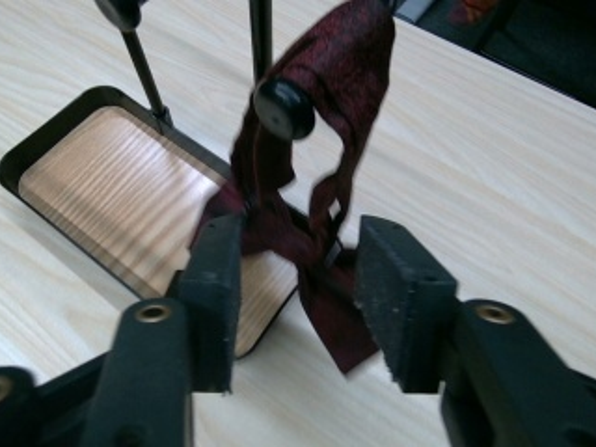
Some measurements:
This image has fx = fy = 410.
Operator: Compared with the round peg knob @ (285, 107), is the point at (120, 64) farther from the camera?
Robot: yes
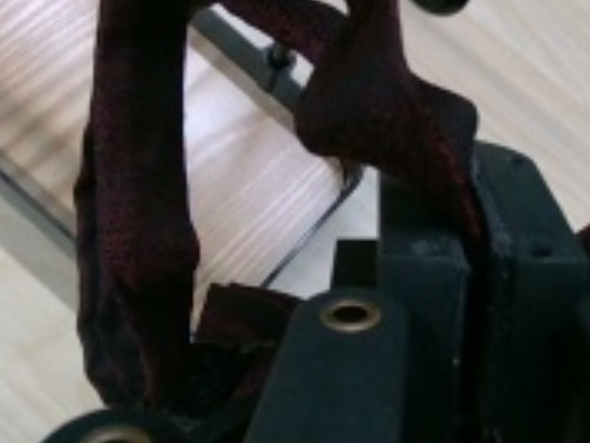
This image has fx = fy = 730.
Operator: Compared with the point at (505, 228), is the point at (68, 364) farther from the camera?
Robot: yes
